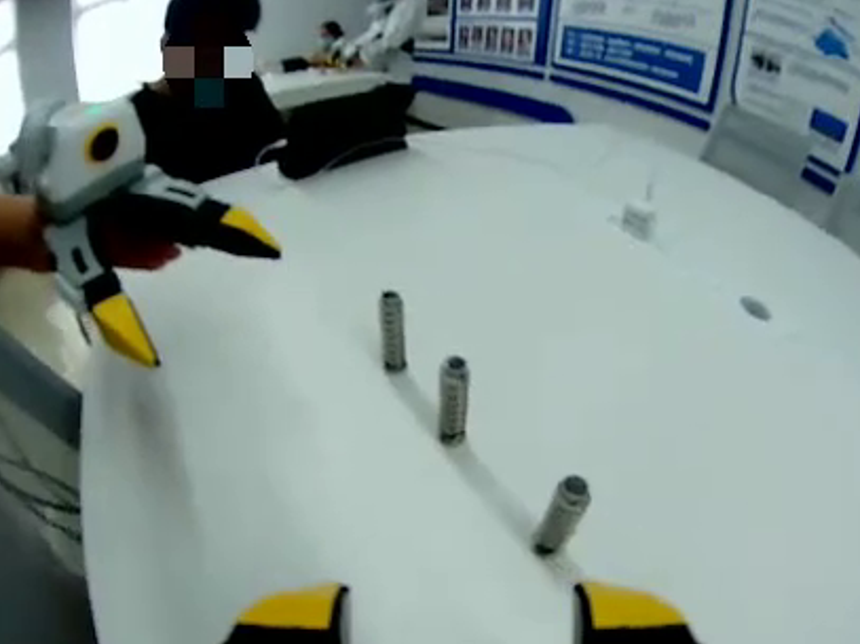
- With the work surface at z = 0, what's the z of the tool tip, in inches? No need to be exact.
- About 3 in
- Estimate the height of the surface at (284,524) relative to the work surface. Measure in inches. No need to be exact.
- About 0 in
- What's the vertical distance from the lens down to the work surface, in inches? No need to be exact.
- About 8 in
